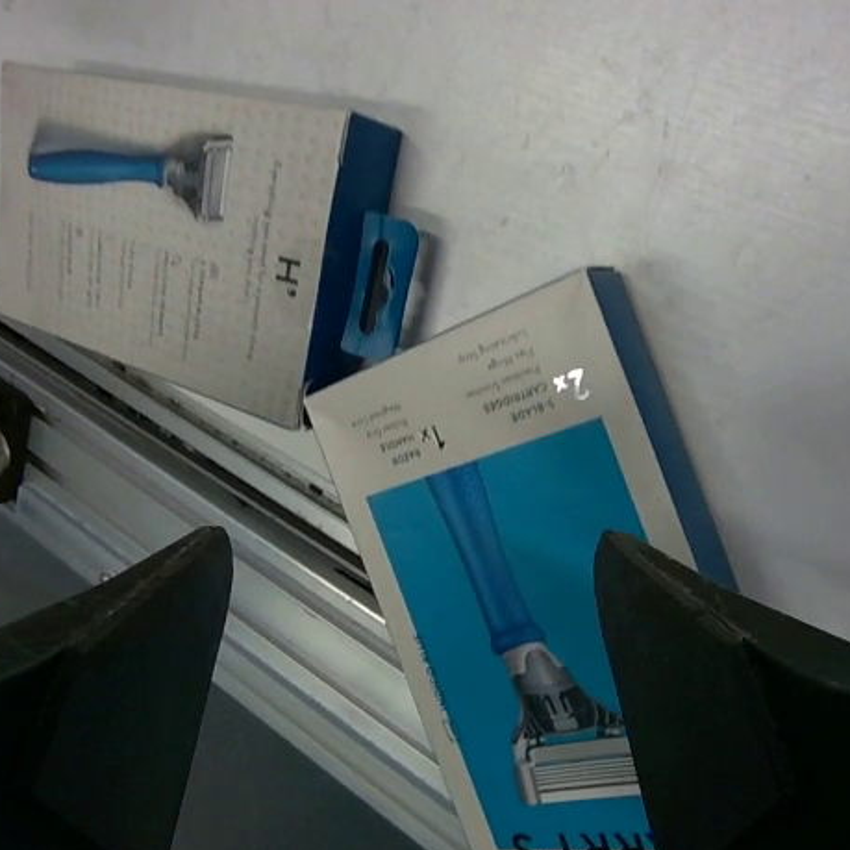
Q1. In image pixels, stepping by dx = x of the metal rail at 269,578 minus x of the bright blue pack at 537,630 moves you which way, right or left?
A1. left

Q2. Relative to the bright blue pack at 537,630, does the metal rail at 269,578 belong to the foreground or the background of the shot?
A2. the background

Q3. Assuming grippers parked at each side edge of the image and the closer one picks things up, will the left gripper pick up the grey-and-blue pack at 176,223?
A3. yes

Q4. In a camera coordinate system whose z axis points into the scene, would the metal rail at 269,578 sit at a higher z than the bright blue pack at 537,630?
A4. yes

